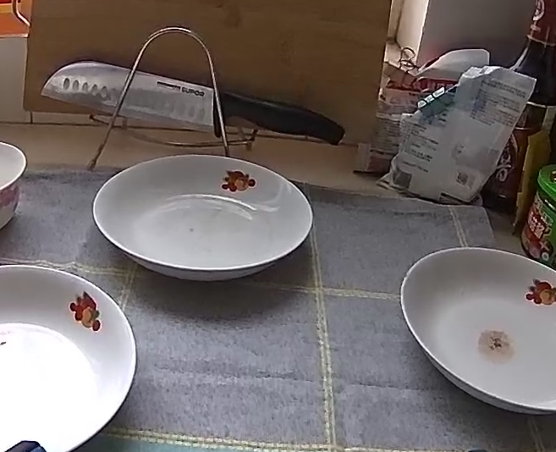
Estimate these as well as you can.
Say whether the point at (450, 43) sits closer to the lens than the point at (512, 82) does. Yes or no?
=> no
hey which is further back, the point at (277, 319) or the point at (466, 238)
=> the point at (466, 238)
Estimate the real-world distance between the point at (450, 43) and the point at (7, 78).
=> 50.4 cm
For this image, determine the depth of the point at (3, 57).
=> 65.6 cm
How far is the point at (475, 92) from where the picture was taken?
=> 59.6 cm
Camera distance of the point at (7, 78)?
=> 67.0 cm
